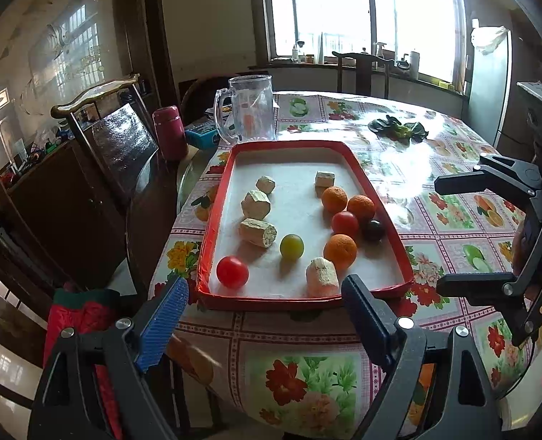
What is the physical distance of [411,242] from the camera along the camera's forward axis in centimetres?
23.9

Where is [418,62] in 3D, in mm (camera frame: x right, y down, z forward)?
(1205, -1256, 1135)

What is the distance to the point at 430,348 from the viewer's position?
0.182ft

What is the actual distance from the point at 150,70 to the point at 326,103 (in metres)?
1.396

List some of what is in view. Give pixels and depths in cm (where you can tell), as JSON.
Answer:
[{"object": "maroon flask", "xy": [170, 132], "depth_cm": 45.3}, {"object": "clear plastic jug", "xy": [252, 107]}, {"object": "blue box", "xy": [203, 134], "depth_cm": 43.8}, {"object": "green fruit", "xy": [291, 247], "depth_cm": 22.0}, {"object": "red-rimmed tray", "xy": [218, 211], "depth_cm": 26.8}, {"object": "dark plum", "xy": [374, 229], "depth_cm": 23.4}]

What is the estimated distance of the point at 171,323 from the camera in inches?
3.39

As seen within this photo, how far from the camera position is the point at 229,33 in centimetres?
124.5

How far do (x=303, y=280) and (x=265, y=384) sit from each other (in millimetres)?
108

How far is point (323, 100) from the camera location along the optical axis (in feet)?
1.813

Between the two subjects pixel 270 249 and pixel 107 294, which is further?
pixel 107 294

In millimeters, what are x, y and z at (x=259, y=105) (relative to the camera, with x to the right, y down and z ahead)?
(-20, -210, 368)

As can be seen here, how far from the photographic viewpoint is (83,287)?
0.827 m

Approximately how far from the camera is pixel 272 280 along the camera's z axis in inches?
8.52

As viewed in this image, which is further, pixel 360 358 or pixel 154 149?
pixel 154 149

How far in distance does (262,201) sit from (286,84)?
1628mm

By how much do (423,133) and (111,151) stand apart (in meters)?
0.914

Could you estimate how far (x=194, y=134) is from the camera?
0.451 m

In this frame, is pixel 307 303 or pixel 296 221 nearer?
pixel 307 303
